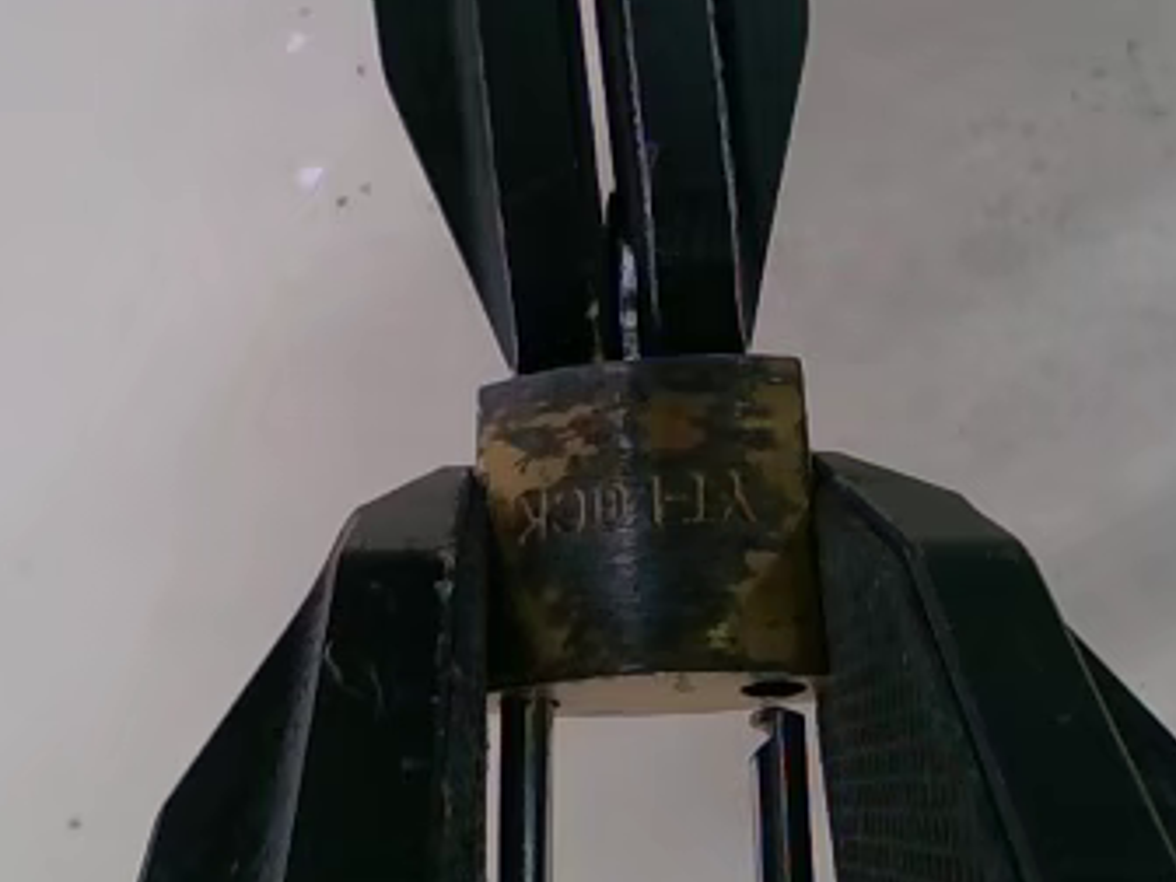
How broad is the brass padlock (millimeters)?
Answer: 21
